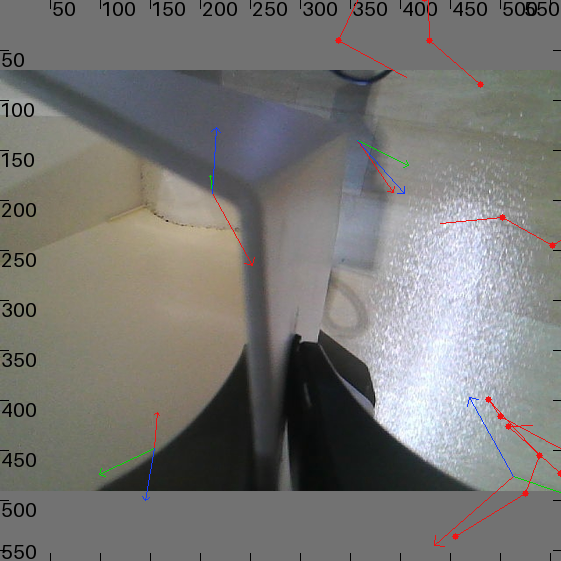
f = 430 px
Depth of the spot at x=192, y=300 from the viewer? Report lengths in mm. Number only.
395
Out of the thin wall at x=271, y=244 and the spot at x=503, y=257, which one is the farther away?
spot at x=503, y=257
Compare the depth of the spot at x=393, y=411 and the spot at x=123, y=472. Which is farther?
spot at x=393, y=411
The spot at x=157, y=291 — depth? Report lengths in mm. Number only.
397
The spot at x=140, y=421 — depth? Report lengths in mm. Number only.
253
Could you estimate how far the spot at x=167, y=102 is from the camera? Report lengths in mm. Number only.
124
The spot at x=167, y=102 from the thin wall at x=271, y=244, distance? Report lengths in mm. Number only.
61
